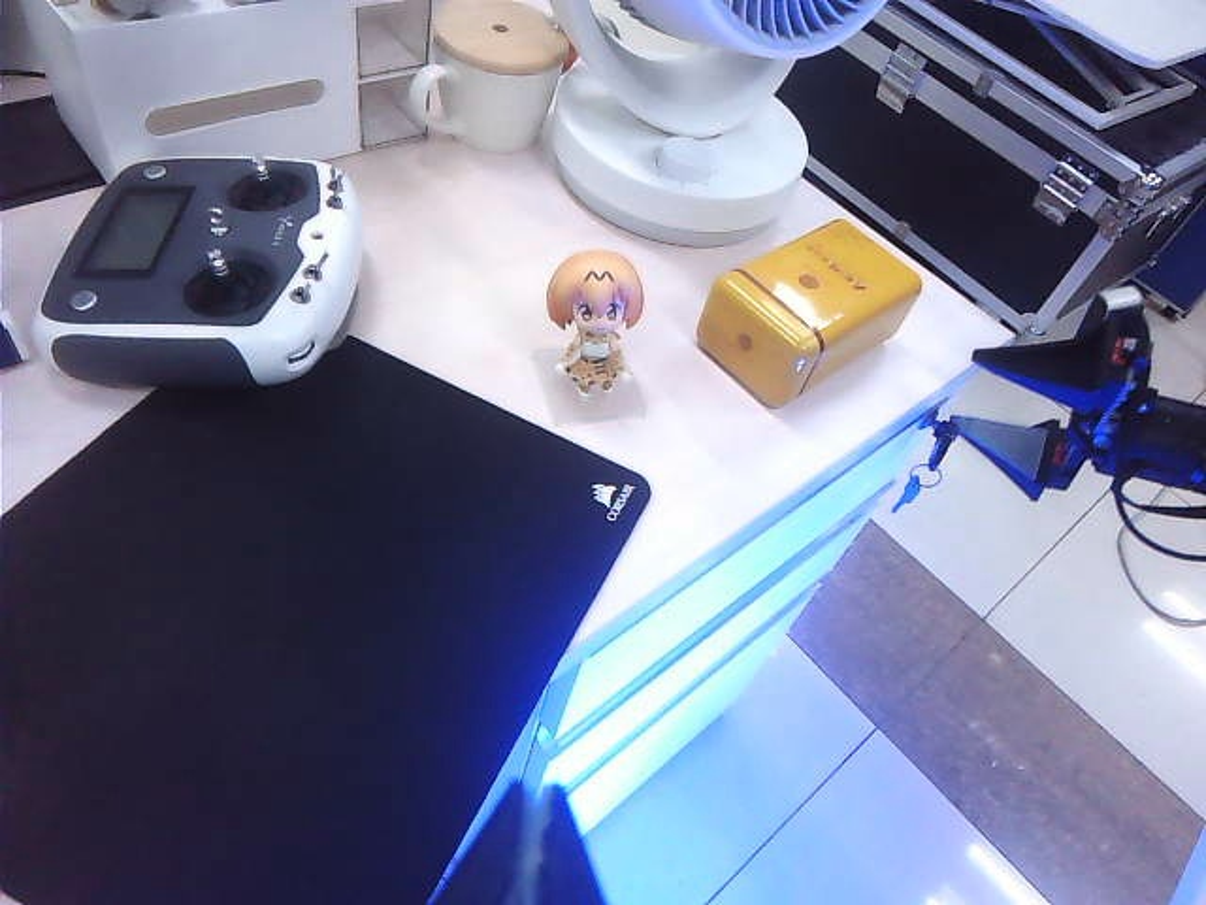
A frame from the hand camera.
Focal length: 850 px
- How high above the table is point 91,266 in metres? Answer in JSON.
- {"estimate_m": 0.044}
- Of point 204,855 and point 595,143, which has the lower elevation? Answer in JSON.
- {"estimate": "point 204,855"}
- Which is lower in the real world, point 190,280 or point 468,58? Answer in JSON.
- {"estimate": "point 190,280"}
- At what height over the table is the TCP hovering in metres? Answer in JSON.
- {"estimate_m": 0.298}
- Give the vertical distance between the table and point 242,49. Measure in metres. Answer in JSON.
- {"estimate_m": 0.094}
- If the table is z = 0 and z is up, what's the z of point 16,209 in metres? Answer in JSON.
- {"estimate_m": 0.000}
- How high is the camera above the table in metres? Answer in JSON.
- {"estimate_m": 0.395}
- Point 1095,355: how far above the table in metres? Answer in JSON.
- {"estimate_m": 0.067}
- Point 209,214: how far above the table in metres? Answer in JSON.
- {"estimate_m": 0.055}
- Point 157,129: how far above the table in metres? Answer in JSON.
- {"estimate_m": 0.051}
